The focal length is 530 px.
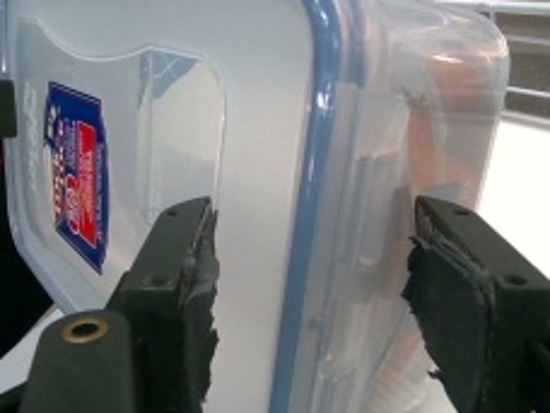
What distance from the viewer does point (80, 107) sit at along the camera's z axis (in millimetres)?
204

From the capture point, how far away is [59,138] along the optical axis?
22.6cm

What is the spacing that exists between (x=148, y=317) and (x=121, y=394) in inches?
0.61

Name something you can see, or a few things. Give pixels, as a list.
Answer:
- clear blue-rimmed container [242, 163]

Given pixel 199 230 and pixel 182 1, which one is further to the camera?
pixel 182 1

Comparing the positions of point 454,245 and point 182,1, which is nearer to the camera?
point 454,245

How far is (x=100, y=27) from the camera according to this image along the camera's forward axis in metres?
0.176

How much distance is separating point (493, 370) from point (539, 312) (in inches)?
0.40

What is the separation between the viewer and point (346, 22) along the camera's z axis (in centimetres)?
8.0

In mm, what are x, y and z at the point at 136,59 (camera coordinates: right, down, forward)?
(-42, -45, 160)

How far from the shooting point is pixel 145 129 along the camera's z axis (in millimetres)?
163

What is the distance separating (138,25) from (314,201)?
95 millimetres

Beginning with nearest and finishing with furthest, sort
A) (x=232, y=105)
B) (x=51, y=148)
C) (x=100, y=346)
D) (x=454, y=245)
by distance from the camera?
(x=100, y=346) < (x=454, y=245) < (x=232, y=105) < (x=51, y=148)

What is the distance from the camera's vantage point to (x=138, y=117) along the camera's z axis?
165mm

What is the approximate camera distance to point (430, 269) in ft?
0.300

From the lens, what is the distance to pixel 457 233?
8.6cm

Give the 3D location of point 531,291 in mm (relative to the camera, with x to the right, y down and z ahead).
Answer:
(34, 11, 70)
